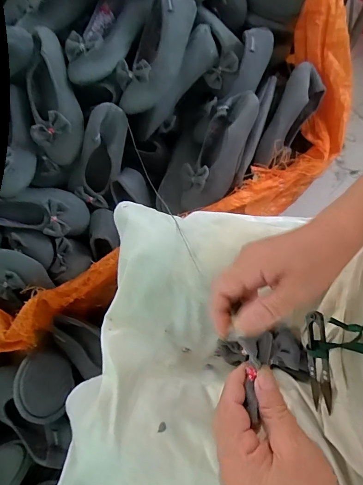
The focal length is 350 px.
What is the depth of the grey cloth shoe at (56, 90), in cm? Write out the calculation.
Edge pixels: (47, 27), (59, 166)
Actual span across the view ~ 26.3 cm
Span in the image = sqrt((59 - 47)**2 + (166 - 27)**2) = 140 px
Depth = focal length * actual span / span in the image = 350 * 26.3 / 140 = 65.8 cm
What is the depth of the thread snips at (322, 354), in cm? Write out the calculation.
Edge pixels: (316, 311), (329, 414)
Actual span across the view ~ 10.8 cm
Span in the image = sqrt((329 - 316)**2 + (414 - 311)**2) = 104 px
Depth = focal length * actual span / span in the image = 350 * 10.8 / 104 = 36.3 cm
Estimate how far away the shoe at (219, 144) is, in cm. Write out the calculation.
Edge pixels: (240, 93), (196, 209)
Actual span across the view ~ 23.1 cm
Span in the image = sqrt((240 - 196)**2 + (209 - 93)**2) = 124 px
Depth = focal length * actual span / span in the image = 350 * 23.1 / 124 = 65.2 cm
